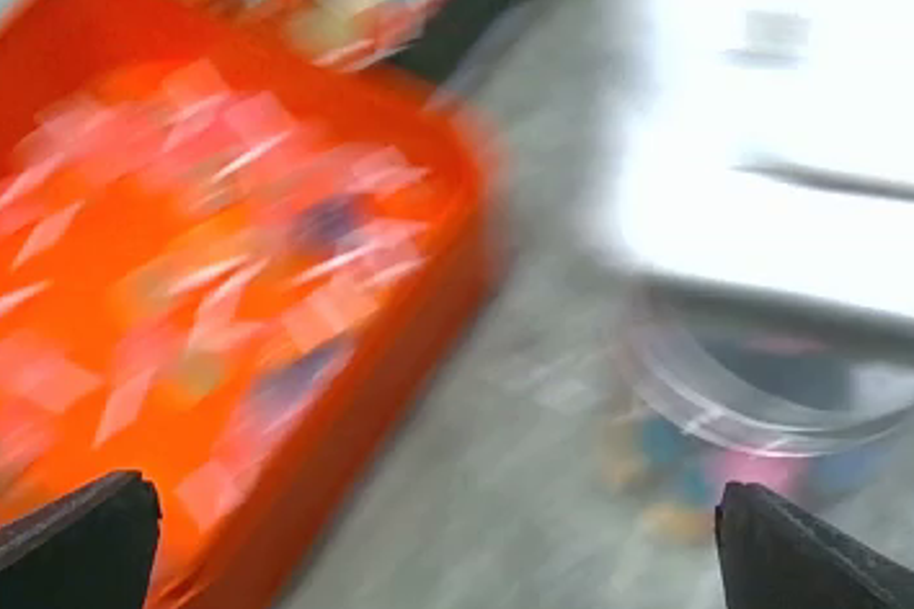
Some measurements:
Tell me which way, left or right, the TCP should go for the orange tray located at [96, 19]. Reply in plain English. The lateral correction needed for the orange tray located at [96, 19] is to the left.
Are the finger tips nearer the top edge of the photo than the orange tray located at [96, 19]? No.
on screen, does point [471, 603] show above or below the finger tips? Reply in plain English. In the image, point [471, 603] is below the finger tips.
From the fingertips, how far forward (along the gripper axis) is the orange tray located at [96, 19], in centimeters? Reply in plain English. The axial distance from the jaws to the orange tray located at [96, 19] is 25.9 centimeters.
